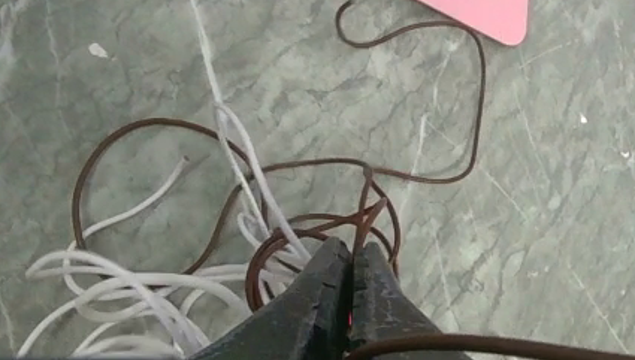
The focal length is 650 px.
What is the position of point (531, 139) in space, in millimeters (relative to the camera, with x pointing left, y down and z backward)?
(-98, -18, -288)

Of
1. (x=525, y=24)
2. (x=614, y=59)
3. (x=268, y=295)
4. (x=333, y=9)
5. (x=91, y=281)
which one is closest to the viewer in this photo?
(x=91, y=281)

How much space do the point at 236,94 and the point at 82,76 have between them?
1.90 inches

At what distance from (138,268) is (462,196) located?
13.2cm

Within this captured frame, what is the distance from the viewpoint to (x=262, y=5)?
0.230m

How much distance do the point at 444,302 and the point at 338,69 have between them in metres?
0.100

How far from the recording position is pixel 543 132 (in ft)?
0.959

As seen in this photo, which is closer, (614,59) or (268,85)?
(268,85)

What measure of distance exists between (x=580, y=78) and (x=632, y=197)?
0.225 ft

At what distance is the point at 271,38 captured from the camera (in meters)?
0.230

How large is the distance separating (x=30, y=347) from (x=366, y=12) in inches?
6.41

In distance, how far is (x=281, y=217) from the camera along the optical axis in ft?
0.727

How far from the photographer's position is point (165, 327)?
19.9 centimetres

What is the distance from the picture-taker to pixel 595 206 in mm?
304

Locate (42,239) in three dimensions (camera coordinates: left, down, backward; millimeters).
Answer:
(76, 17, -188)

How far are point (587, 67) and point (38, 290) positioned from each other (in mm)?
264

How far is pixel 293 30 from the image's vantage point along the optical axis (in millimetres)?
235

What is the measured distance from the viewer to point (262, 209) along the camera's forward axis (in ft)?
0.724

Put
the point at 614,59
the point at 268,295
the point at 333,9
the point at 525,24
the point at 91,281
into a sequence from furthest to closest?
1. the point at 614,59
2. the point at 525,24
3. the point at 333,9
4. the point at 268,295
5. the point at 91,281

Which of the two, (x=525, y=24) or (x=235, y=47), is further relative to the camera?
(x=525, y=24)

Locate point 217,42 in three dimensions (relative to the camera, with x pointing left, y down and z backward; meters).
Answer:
(0.033, -0.046, -0.221)

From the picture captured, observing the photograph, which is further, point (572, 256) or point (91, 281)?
point (572, 256)

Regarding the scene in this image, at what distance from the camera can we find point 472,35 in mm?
277
